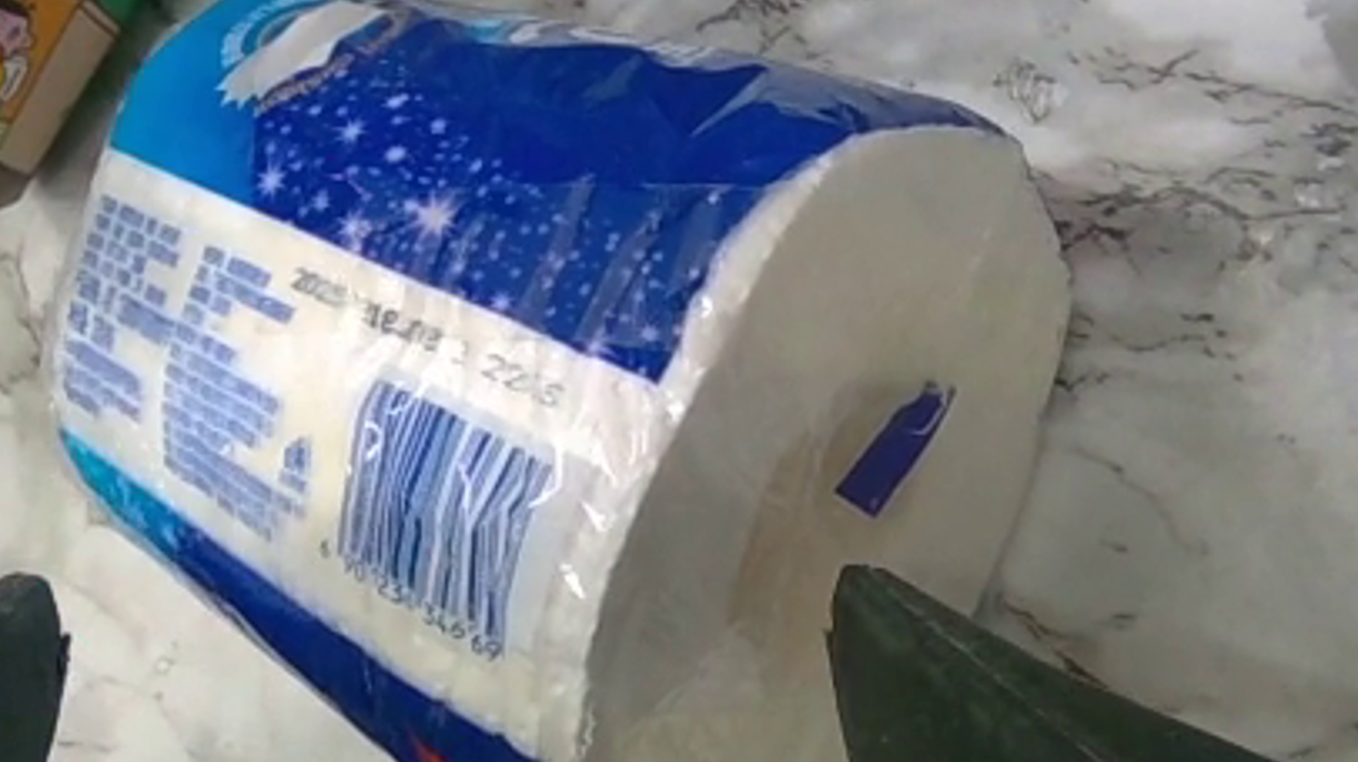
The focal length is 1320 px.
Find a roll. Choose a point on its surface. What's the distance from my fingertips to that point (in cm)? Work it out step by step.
Where the fingertips would meet: pixel (439, 602), depth ≈ 14.9 cm
Roll: pixel (520, 426), depth ≈ 13.2 cm
Ahead = object depth - fingertip depth = 13.2 - 14.9 = -1.7 cm
Right of the fingertips ≈ 0.9 cm
Down from the fingertips ≈ -2.0 cm
Straight-line distance = √(ahead² + right² + down²) = √((-1.7)² + 0.9² + (-2.0)²) = 2.8 cm
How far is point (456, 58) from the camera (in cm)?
16.1
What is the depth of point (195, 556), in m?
0.18
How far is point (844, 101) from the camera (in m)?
0.14
